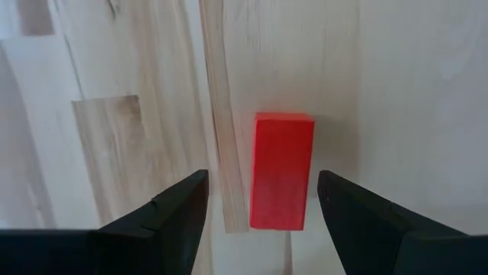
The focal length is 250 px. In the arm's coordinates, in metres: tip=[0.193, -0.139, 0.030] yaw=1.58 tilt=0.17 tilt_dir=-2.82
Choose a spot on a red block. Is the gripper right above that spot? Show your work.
Red block: at (284, 134)
Spot straight below the gripper: (267, 171)
Offset right in the picture ≈ 0.008 m
Offset up in the picture ≈ 0.019 m
Picture right, in the arm's axes = (cos(yaw), sin(yaw)) = (cos(1.58), sin(1.58)) = (-0.009, 1.000)
Picture up, in the arm's axes = (-sin(yaw), cos(yaw)) = (-1.000, -0.009)
Move = offset right × picture right + offset up × picture up = 0.008 × (-0.009, 1.000) + 0.019 × (-1.000, -0.009) = (-0.019, 0.008) m
Target = tip + move = (0.193, -0.139) + (-0.019, 0.008) = (0.174, -0.131) m
Length of the move = √((-0.019)² + 0.008²) = 0.021 m
Lined up (within 0.02 m)? 0.021 ≥ 0.02, so no
